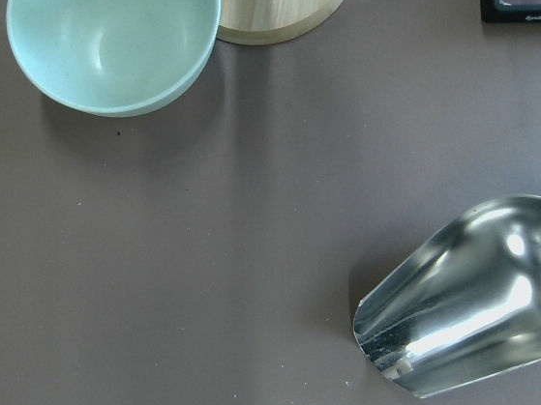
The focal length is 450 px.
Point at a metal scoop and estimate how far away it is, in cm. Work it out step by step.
Pixel: (455, 330)
Opposite edges: (436, 233), (483, 379)
Size in the image = sqrt((483 - 436)^2 + (379 - 233)^2) = 153 px
Physical size ≈ 9.8 cm
Distance = focal length * physical size / size in the image = 450 * 9.8 / 153 = 28.8 cm
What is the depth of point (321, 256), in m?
0.311
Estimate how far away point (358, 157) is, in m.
0.317
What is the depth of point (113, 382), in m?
0.311
